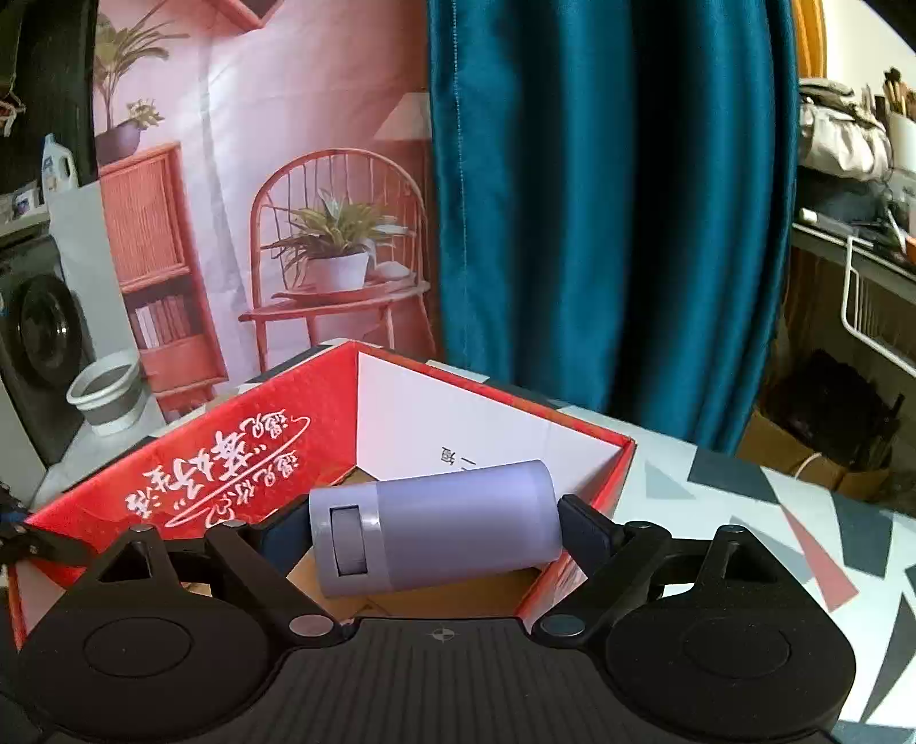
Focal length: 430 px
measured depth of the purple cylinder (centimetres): 11.7
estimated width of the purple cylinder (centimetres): 3.2
